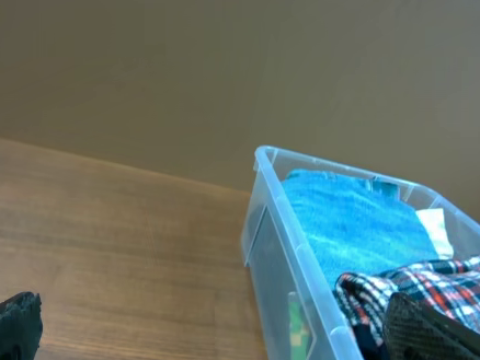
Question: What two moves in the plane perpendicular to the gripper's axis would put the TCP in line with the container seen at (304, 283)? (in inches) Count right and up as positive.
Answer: 2.5, -4.0

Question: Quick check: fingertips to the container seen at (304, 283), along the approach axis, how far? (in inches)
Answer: 4.9

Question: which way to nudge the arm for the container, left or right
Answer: right

